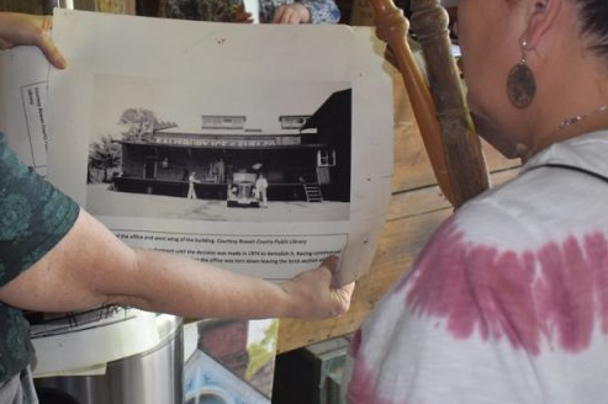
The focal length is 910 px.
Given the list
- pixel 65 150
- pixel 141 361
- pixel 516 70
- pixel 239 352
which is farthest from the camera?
pixel 239 352

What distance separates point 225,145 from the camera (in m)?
1.27

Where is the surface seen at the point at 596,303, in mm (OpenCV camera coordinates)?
(215, 75, 716)

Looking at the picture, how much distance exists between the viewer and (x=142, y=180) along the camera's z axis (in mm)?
1267

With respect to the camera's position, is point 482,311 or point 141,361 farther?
point 141,361

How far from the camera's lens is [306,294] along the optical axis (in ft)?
4.18

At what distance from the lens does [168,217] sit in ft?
4.18

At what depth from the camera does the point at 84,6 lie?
2165 millimetres

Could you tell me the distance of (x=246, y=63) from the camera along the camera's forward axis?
127 cm

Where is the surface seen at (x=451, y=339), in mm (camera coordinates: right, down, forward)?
(107, 101, 691)

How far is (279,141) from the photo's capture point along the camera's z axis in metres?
1.28

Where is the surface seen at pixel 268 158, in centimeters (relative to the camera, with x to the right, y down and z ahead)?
(-5, -6, 128)

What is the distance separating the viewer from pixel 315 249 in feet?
4.27

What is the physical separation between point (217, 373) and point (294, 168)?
1109mm

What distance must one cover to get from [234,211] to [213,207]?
0.10ft

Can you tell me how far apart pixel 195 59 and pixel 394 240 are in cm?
127

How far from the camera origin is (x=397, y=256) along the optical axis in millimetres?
2460

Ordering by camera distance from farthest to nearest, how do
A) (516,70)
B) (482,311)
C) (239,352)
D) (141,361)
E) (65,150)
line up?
1. (239,352)
2. (141,361)
3. (65,150)
4. (516,70)
5. (482,311)

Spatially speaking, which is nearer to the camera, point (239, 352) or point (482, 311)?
point (482, 311)

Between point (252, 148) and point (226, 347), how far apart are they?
1086 mm

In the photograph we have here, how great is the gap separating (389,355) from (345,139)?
61cm

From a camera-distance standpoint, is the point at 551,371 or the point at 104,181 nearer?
the point at 551,371

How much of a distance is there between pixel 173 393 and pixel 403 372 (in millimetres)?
1161
